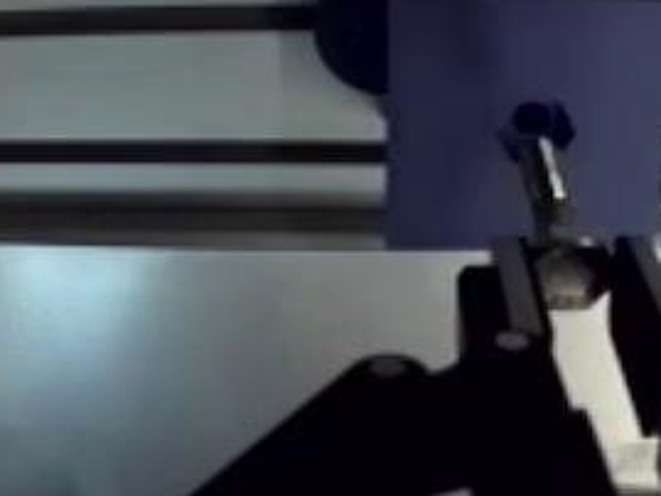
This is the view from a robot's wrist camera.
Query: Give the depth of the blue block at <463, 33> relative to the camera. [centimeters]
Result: about 21.6 centimeters
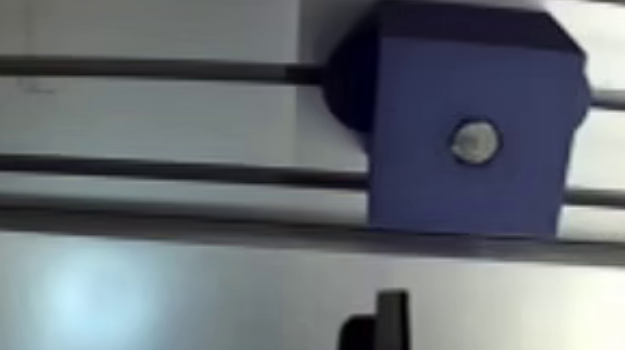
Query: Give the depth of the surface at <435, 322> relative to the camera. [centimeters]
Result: about 40.7 centimeters
